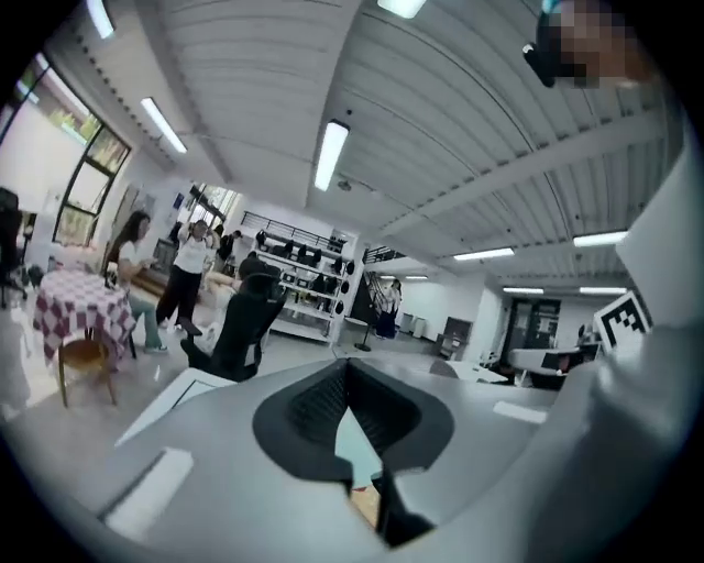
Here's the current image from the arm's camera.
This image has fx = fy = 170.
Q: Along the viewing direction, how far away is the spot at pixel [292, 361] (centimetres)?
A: ~224.5 centimetres
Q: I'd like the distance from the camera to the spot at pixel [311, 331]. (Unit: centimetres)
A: ~349.3 centimetres
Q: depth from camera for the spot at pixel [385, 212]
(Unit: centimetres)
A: ~321.0 centimetres
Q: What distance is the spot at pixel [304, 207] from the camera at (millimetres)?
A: ~3510 millimetres
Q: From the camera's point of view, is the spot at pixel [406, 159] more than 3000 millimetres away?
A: No
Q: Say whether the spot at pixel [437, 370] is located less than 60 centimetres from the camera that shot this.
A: No
